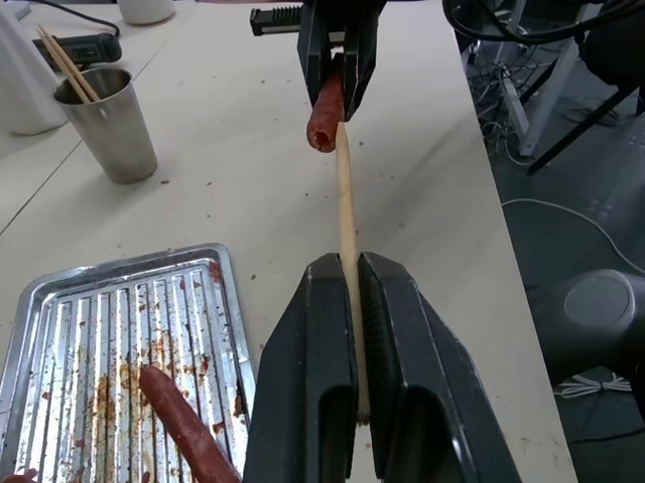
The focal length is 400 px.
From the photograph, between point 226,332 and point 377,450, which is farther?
point 226,332

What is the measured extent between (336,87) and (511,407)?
7.91 inches

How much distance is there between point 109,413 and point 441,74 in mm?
481

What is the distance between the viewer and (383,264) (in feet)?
0.278

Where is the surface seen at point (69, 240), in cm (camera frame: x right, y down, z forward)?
(-20.3, -0.3, 32.6)

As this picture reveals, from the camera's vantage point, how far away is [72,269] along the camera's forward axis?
0.954ft

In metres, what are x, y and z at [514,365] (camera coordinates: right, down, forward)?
(0.121, 0.074, 0.242)

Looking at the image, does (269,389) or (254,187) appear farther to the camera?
(254,187)

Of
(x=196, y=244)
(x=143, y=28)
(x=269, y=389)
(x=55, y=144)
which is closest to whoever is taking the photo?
(x=269, y=389)

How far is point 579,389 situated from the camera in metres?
0.973

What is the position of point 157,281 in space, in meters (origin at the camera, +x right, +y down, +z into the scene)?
(-0.115, 0.026, 0.288)

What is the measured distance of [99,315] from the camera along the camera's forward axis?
10.81 inches

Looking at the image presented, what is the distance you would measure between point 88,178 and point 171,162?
0.269 ft

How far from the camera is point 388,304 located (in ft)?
0.233

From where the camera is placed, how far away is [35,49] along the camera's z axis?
42.0cm

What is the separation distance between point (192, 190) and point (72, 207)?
0.110 meters

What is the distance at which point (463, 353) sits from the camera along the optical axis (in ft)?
0.214

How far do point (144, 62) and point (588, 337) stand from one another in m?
0.633

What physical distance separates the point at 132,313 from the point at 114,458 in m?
0.091

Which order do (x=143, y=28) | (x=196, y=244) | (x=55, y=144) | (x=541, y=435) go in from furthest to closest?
(x=143, y=28), (x=55, y=144), (x=196, y=244), (x=541, y=435)

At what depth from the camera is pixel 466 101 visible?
44.1cm

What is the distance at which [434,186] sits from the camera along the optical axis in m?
0.351

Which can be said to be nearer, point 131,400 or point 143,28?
point 131,400
